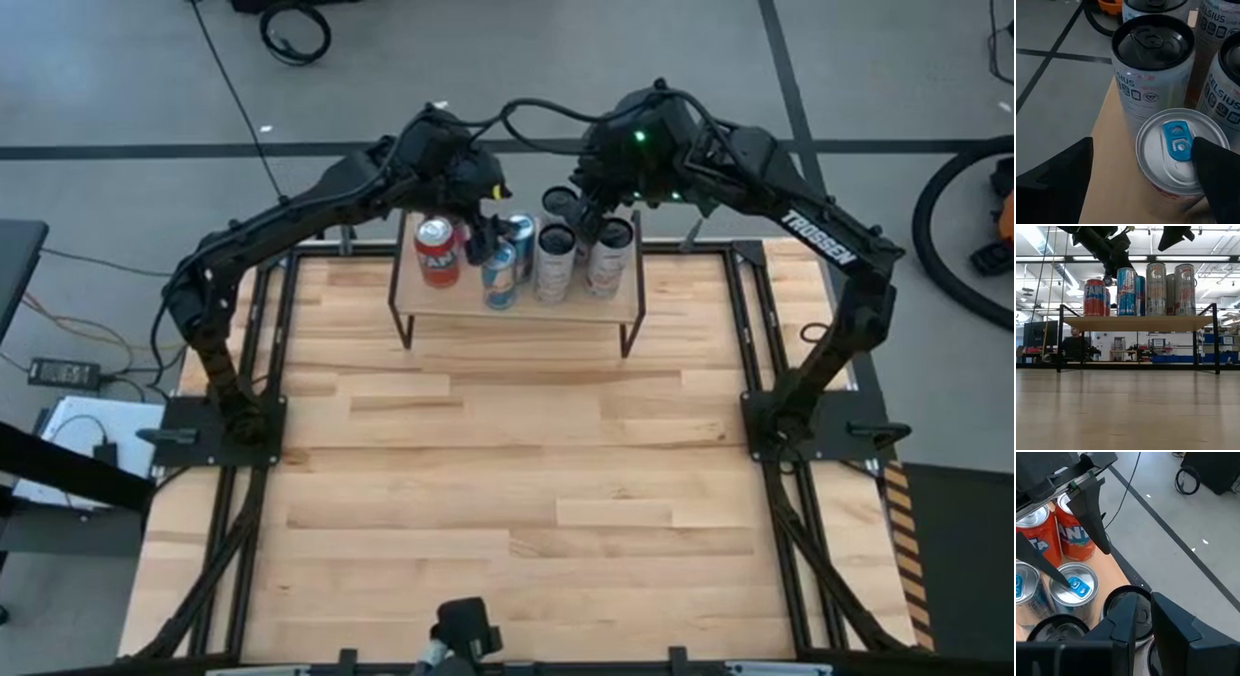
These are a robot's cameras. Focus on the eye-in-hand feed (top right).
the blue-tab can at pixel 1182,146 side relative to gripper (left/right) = Right
